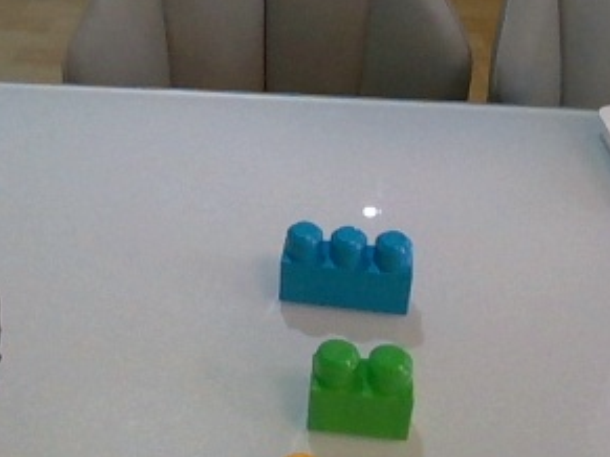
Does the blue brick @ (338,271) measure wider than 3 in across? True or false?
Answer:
false
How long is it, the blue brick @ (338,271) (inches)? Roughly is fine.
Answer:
about 4 in
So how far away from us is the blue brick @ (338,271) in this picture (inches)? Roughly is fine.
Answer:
about 24 in
